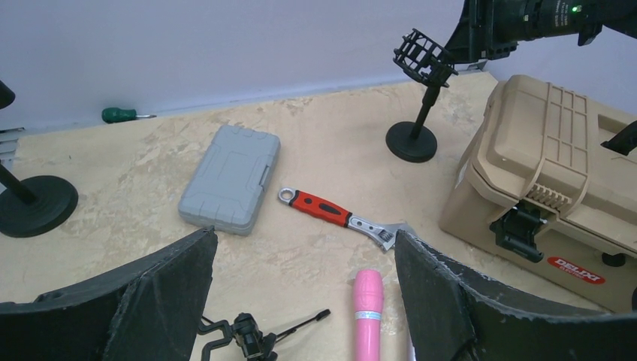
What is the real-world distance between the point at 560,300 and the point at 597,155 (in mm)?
255

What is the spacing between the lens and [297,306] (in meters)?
0.47

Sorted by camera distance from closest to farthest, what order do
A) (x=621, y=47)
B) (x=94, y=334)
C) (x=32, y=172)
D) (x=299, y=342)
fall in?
(x=94, y=334) < (x=299, y=342) < (x=32, y=172) < (x=621, y=47)

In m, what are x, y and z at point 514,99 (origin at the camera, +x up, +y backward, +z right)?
(0.123, -0.469, 0.280)

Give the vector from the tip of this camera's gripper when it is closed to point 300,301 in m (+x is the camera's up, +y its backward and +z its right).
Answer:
(-0.150, -0.327, -0.026)

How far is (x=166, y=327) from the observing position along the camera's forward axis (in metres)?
0.10

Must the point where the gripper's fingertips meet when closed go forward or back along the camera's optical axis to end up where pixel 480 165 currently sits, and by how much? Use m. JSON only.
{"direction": "forward", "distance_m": 0.272}

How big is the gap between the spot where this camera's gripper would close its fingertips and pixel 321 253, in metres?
0.39

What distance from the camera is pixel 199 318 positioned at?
126mm

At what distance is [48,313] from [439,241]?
57.1 cm

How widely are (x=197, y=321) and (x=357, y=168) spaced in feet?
1.75

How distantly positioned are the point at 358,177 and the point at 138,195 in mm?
392

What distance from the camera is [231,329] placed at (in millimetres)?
268

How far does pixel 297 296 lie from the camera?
479 mm

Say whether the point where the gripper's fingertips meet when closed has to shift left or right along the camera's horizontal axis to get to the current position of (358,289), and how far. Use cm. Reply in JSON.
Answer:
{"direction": "right", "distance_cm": 5.8}

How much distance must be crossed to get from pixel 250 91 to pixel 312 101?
143 mm

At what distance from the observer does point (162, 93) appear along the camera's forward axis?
659 mm

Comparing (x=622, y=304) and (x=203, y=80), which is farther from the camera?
(x=203, y=80)

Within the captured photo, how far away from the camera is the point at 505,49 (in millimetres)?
449

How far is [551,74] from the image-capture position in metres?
0.77

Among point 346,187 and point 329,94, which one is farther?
point 329,94

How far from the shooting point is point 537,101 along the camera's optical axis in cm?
47.0

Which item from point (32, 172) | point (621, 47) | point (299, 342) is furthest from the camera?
point (621, 47)

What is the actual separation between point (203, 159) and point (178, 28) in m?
0.24

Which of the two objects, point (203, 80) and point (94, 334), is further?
point (203, 80)

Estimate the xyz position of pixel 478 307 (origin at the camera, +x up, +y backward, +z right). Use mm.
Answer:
(-28, -72, 35)

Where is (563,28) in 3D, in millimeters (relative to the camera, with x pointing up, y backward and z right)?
(184, -379, 285)
